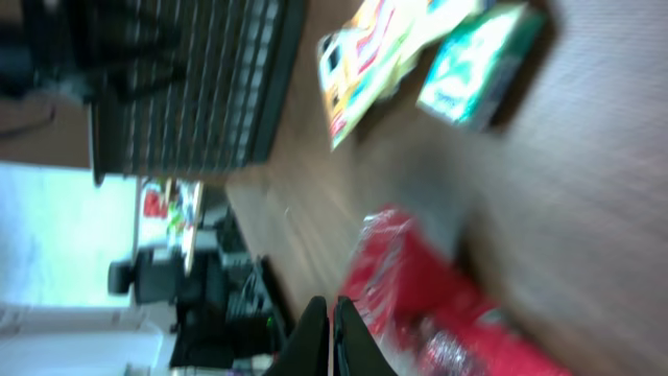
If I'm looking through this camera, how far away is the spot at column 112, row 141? Looks like 50.2 cm.
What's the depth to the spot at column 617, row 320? Depth: 16.8 cm.
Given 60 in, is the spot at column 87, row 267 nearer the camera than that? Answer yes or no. no
